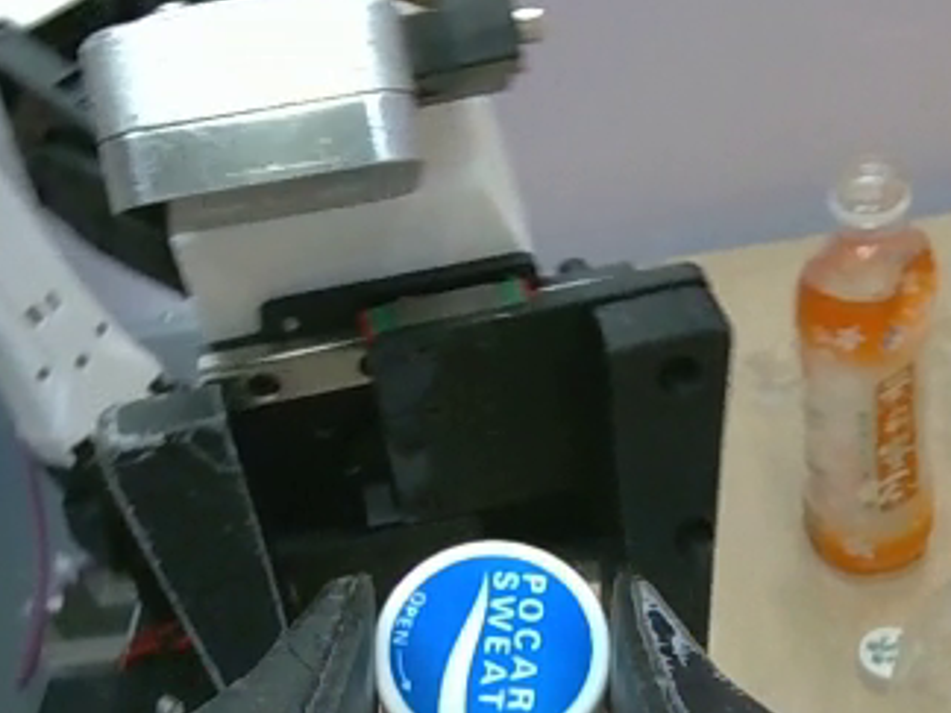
Would a depth camera at this viewpoint give the blue-faced white cap seen at 494,632 a greater depth reading than the bottle seen at 867,289?
Answer: No.
Which piece, left or right, would the bottle seen at 867,289 land in if the picture were sliced top to bottom at a point between the bottle seen at 867,289 and the blue-faced white cap seen at 494,632?
Answer: Right.
To wedge a folded napkin into the gap between the blue-faced white cap seen at 494,632 and the bottle seen at 867,289, which side of the bottle seen at 867,289 should it go against, from the camera's view: left or right?
Answer: Left.
